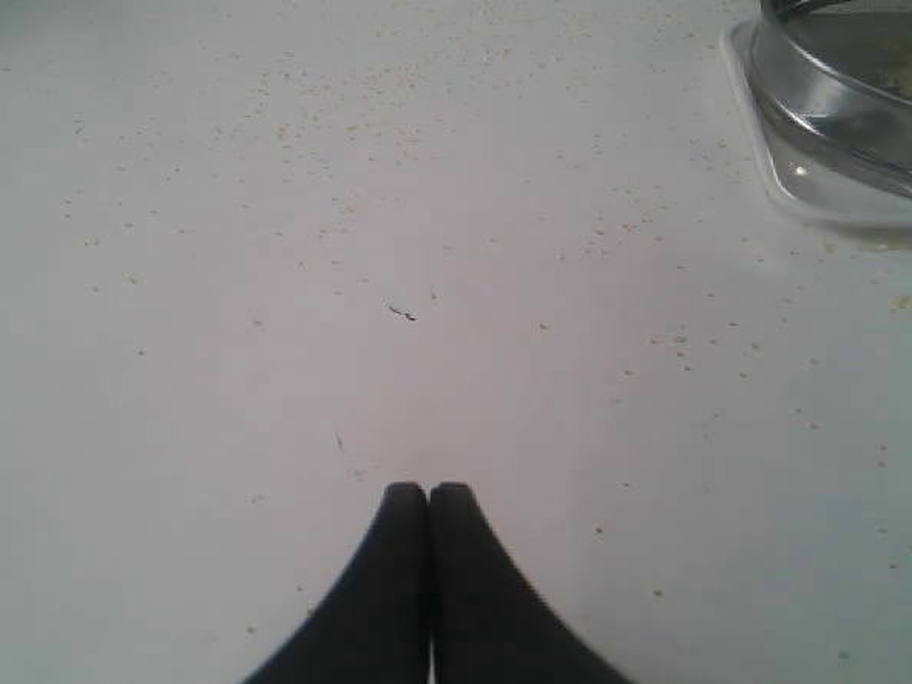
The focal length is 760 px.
**From the wrist camera view, how far is the sieve seen at x=834, y=79 from the fingertips, in centimetres?**
My estimate: 31.7 centimeters.

